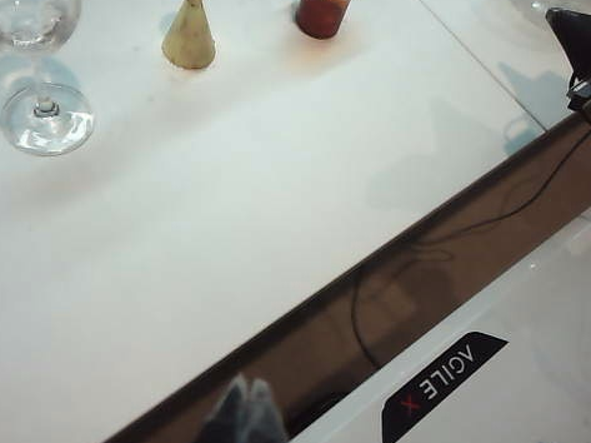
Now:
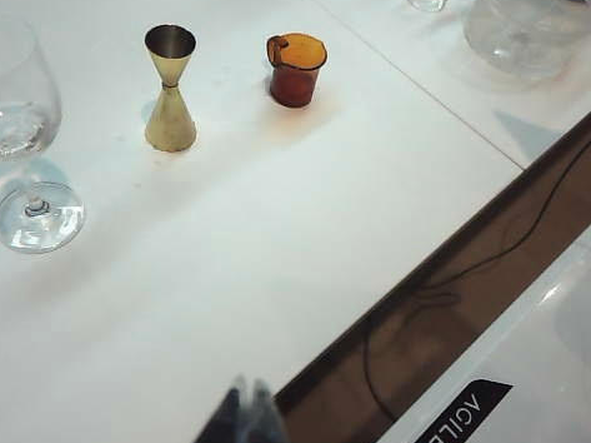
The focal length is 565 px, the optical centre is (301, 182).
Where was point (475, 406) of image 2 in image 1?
[468, 356]
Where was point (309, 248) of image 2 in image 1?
[320, 184]
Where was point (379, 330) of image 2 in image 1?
[370, 278]
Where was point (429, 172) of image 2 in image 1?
[450, 121]
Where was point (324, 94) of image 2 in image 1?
[351, 28]
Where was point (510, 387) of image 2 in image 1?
[505, 343]
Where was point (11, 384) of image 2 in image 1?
[9, 283]
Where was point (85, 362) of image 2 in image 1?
[85, 269]
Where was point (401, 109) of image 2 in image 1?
[429, 53]
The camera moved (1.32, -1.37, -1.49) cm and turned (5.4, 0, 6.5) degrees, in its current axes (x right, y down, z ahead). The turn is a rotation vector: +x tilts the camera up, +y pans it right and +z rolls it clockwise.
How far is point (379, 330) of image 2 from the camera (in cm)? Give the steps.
Same point in image 1: (370, 278)
Lens distortion: small
With the camera's turn undone = (370, 278) rotated by (-5.4, 0, -6.5) degrees = (385, 325)
Disparity in x = 385 - 379 = 6 px, too small to triangulate
Depth ≈ 128.3 cm
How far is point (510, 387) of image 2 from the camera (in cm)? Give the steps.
Same point in image 1: (505, 343)
Lens distortion: small
With the camera's turn undone = (505, 343) rotated by (-5.4, 0, -6.5) degrees = (532, 377)
Disparity in x = 532 - 510 = 22 px
Pixels from centre = 532 - 301 = 231 px
Depth = (focal length × move right - pixels from centre × move ahead) / disparity = (565 × 1.32 - 231 × (-1.49)) / 22 = (745.8 - (-344.19)) / 22 = 1089.99 / 22 = 49.5 cm
